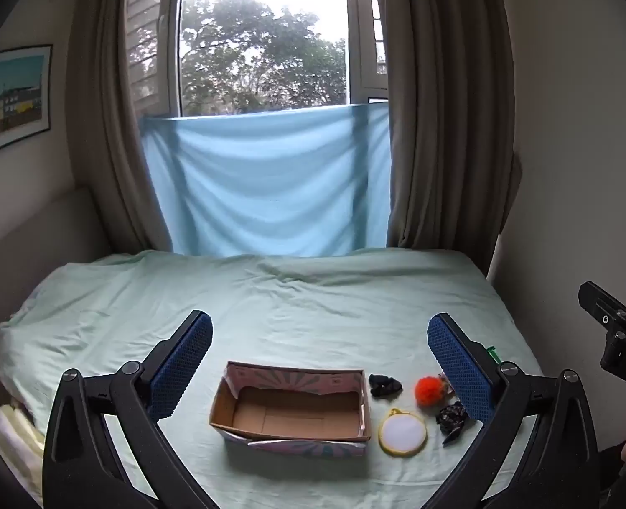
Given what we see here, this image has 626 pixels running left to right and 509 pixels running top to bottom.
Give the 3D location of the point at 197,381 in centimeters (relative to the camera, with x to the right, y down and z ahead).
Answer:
(-31.1, 34.5, 58.4)

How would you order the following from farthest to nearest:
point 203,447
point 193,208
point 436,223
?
1. point 193,208
2. point 436,223
3. point 203,447

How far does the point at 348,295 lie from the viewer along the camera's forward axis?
34.14 inches

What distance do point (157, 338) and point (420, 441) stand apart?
805 millimetres

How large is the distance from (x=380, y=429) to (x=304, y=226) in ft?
3.210

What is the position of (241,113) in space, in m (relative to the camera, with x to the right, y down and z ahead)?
(-0.337, -0.644, 1.032)

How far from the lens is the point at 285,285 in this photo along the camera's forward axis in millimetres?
925

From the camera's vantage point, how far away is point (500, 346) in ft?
1.905

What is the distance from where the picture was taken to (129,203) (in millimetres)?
1021

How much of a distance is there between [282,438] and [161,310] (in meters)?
0.684

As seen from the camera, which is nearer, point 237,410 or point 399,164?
point 237,410

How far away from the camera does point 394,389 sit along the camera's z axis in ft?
1.752

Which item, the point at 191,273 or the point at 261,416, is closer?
the point at 261,416

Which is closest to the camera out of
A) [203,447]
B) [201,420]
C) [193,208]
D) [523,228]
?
[203,447]

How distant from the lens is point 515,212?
815mm

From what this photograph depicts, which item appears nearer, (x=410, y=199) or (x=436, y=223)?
(x=410, y=199)

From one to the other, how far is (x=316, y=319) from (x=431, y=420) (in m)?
0.457

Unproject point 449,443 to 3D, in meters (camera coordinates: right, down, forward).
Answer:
(0.292, 0.422, 0.392)

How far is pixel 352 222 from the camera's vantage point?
1.244m

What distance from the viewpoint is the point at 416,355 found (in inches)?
24.78

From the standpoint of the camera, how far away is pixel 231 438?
43.1cm

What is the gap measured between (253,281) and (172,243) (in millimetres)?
720

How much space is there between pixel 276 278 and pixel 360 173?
1.968ft
